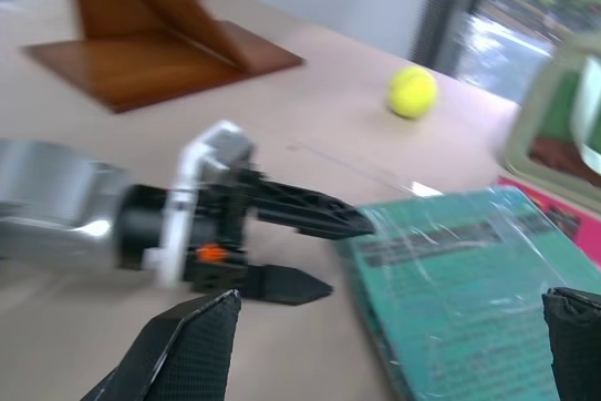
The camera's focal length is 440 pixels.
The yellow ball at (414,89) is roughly 5.7 cm across.
